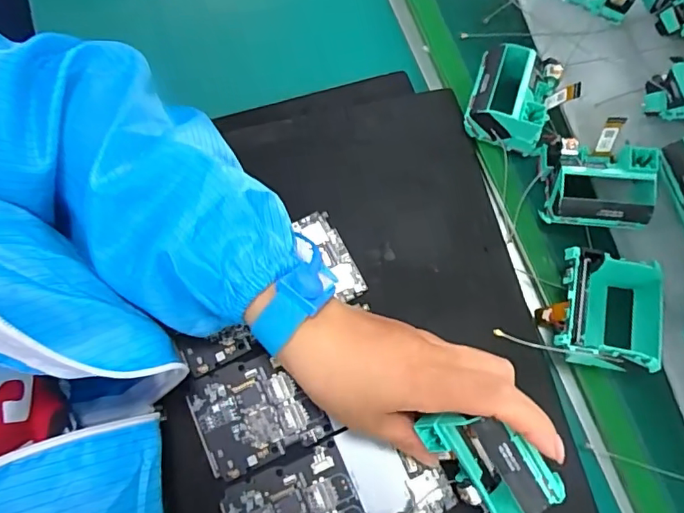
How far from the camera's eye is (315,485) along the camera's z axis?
312mm

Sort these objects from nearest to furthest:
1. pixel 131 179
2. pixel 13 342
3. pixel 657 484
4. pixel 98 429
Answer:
pixel 13 342
pixel 98 429
pixel 131 179
pixel 657 484

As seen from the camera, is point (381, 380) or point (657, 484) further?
point (657, 484)

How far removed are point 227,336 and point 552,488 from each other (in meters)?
0.210

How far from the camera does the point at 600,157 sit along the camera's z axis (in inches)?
14.11

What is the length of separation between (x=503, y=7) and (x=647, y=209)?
0.208 m

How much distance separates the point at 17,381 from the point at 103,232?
0.277ft

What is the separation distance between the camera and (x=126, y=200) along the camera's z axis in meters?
0.276

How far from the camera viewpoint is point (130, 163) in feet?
0.915

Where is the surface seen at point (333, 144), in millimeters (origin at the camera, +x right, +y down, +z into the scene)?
(-6, -83, 383)

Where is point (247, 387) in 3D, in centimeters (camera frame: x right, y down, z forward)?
(-6.0, 8.4, 33.1)

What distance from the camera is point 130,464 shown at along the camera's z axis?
255mm

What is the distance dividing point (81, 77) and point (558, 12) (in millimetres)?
364

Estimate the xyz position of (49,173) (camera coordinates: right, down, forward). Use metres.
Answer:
(-0.160, -0.046, 0.285)

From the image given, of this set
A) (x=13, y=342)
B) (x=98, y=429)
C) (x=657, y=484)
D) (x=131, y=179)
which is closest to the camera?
(x=13, y=342)

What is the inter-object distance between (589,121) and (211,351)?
33.0 centimetres

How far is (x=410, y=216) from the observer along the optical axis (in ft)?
1.207

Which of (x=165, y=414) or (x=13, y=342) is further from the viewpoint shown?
(x=165, y=414)

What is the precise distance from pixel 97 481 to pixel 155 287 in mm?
99

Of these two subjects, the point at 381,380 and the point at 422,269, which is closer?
the point at 381,380

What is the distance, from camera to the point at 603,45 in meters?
0.414

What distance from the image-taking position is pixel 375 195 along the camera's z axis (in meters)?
0.373

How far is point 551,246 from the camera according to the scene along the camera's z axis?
0.368 m
